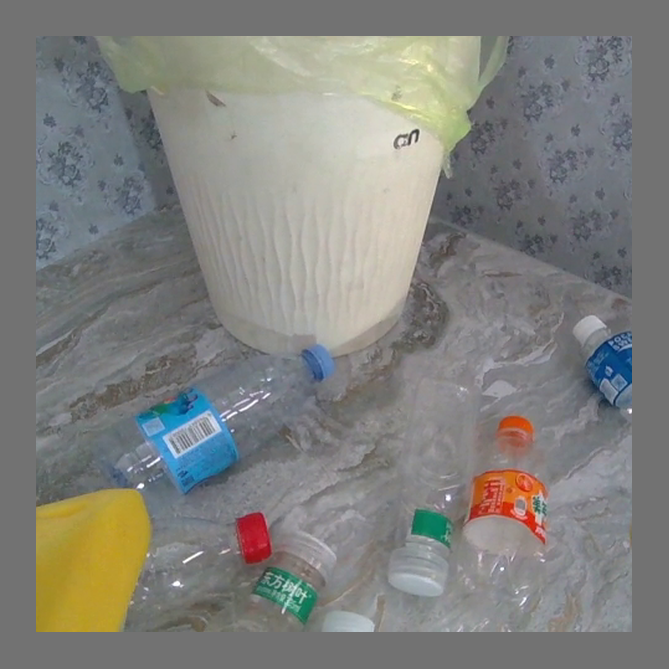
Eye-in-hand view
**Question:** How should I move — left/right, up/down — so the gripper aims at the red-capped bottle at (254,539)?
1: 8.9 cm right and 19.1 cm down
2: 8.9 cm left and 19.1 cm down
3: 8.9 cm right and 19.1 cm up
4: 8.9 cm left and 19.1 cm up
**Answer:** 2

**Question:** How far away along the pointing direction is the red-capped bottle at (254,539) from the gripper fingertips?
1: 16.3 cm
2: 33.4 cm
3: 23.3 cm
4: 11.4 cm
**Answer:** 1

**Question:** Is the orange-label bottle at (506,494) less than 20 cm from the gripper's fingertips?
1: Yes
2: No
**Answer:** 2

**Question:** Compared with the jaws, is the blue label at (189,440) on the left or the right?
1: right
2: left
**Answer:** 2

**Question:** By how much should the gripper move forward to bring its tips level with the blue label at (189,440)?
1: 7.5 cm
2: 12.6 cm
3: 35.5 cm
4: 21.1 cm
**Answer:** 4

